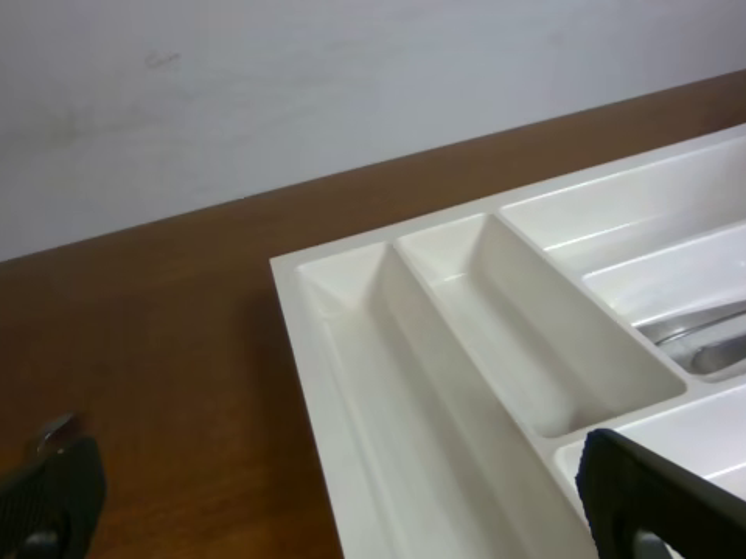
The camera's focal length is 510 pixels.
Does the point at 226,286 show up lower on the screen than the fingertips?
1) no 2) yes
1

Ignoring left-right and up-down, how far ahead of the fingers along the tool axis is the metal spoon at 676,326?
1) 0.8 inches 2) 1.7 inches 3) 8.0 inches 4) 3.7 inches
3

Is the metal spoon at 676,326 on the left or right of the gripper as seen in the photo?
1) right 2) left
1

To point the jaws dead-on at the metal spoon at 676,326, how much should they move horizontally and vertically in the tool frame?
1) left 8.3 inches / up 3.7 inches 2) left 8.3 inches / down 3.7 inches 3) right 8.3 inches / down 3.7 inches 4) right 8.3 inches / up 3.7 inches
3

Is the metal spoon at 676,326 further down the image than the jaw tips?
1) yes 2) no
2

